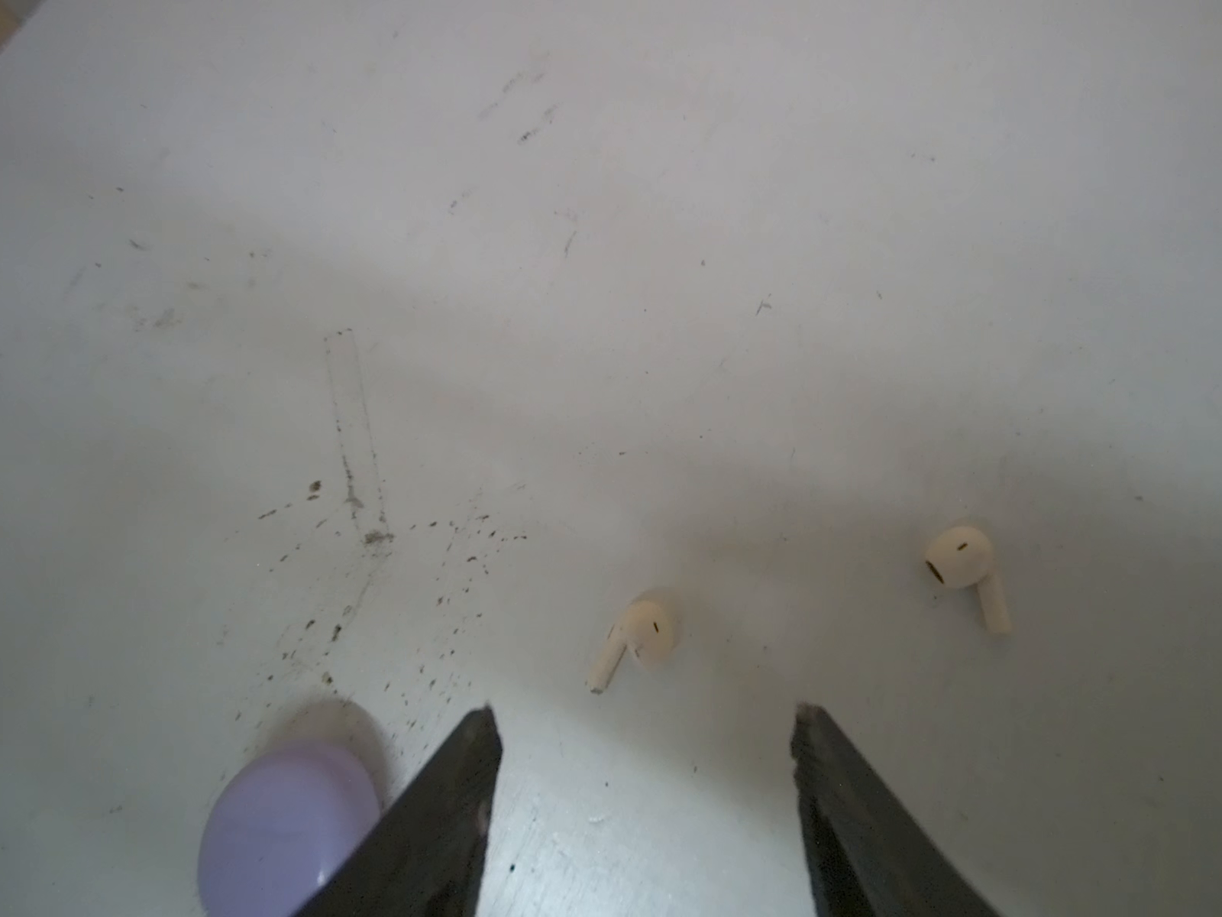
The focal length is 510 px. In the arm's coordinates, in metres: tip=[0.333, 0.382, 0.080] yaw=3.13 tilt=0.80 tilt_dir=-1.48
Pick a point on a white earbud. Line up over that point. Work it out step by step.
White earbud: pixel (644, 632)
Spot straight below the gripper: (662, 693)
Offset right in the image ≈ -0.005 m
Offset up in the image ≈ 0.017 m
Image right, in the arm's axes = (cos(yaw), sin(yaw)) = (cos(3.13), sin(3.13)) = (-1.000, 0.012)
Image up, in the arm's axes = (-sin(yaw), cos(yaw)) = (-0.012, -1.000)
Move = offset right × image right + offset up × image up = -0.005 × (-1.000, 0.012) + 0.017 × (-0.012, -1.000) = (0.005, -0.017) m
Target = tip + move = (0.333, 0.382) + (0.005, -0.017) = (0.338, 0.365) m
Distance to move = √(0.005² + (-0.017)²) = 0.018 m
Lined up before the move (within 0.02 m)? 0.018 < 0.02, so yes
